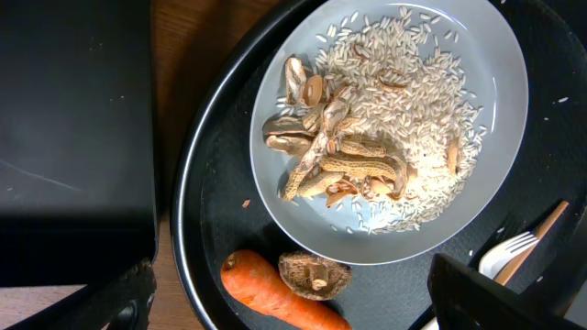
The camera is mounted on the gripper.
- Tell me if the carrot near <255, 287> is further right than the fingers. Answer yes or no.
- no
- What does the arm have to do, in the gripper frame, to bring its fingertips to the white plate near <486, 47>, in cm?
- Shift 12.4 centimetres to the right, 5.7 centimetres up and 13.5 centimetres forward.
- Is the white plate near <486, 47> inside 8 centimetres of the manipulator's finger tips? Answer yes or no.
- no
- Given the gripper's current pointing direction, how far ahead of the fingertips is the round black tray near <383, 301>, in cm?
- 11.2 centimetres or so.
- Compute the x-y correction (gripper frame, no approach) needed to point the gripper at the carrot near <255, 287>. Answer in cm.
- The alignment correction needed for the carrot near <255, 287> in the gripper frame is 2.6 centimetres to the left and 8.9 centimetres down.
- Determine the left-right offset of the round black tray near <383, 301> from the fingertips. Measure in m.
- 0.079 metres to the right, more or less.
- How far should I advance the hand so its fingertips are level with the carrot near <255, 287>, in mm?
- About 73 millimetres.
